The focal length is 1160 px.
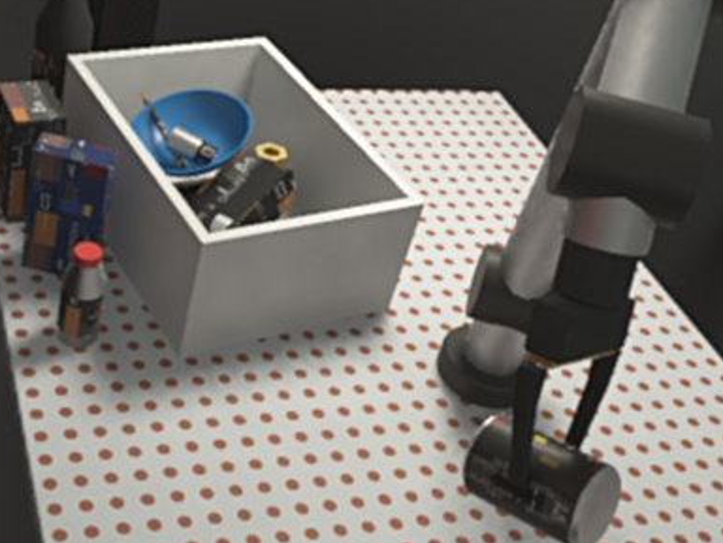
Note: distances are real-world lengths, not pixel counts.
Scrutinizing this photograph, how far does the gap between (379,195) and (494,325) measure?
0.721 feet

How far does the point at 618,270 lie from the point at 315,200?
0.70 m

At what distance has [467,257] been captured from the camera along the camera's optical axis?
5.355 ft

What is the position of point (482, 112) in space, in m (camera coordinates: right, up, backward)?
(0.202, 0.267, -1.971)

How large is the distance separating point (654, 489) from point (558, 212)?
360mm

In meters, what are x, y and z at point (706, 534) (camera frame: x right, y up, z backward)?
(0.370, -0.282, -1.338)

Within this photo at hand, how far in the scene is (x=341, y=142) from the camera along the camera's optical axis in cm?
149.6

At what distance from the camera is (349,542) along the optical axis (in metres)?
1.20

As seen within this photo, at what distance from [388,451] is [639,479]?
291 mm

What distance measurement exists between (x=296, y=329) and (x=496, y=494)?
0.48 m

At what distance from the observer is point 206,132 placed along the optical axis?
59.37 inches

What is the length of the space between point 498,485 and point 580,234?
0.22 m

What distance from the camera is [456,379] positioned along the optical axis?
1.39m

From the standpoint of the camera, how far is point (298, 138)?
158.0 centimetres

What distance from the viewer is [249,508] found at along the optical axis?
47.00 inches

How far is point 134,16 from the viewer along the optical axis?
284.3cm

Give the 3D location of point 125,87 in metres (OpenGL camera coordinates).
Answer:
(-0.317, 0.247, -1.532)

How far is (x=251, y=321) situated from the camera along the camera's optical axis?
136.3cm
